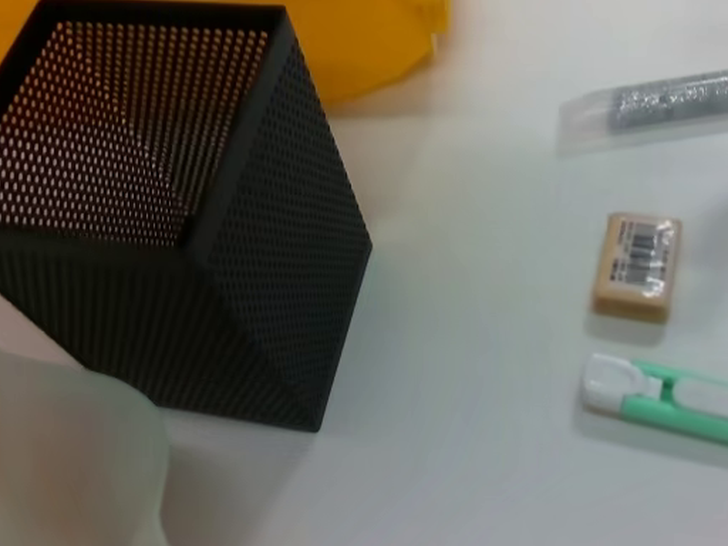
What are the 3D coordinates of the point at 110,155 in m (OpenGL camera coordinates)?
(-0.076, 0.035, -0.264)

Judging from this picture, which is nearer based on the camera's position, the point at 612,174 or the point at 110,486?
the point at 110,486

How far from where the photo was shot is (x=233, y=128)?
19.7 centimetres

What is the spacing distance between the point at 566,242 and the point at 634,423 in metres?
0.066

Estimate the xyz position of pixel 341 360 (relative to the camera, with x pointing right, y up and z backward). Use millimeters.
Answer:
(-7, -29, -284)

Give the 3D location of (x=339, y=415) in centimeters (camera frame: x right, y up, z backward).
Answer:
(-0.8, -4.5, -27.4)

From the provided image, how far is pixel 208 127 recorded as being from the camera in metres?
0.261

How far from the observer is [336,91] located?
0.334 m

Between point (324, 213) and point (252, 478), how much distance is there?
0.281 ft

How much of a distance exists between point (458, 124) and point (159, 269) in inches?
6.61

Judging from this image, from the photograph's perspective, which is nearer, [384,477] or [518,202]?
[384,477]

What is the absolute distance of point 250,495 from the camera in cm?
26.7

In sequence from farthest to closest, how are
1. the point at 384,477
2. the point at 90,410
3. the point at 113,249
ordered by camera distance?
the point at 384,477 → the point at 90,410 → the point at 113,249

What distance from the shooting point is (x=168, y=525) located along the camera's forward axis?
268 millimetres

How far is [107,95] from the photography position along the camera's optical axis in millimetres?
259

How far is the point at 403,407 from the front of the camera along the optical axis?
27.2 cm

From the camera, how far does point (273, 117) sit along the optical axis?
21.1 centimetres

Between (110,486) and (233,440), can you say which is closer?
(110,486)

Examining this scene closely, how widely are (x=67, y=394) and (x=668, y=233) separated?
183 millimetres

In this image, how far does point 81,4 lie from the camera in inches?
9.09

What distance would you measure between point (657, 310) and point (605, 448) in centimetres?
4.5

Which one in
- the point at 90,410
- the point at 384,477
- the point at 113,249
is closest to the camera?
the point at 113,249
